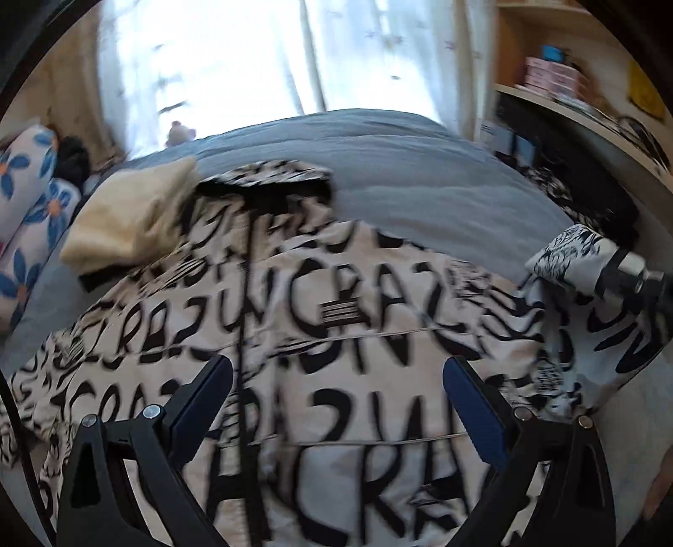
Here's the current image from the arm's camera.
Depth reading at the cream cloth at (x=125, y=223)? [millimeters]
338 mm
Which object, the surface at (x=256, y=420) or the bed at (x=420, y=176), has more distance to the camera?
The bed at (x=420, y=176)
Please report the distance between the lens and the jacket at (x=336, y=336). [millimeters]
251 mm
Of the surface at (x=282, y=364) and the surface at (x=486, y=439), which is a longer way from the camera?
The surface at (x=282, y=364)
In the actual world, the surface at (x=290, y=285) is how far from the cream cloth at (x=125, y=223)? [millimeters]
341 mm
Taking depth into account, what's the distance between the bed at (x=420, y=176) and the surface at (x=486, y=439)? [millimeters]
542 mm
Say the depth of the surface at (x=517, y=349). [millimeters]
213 mm
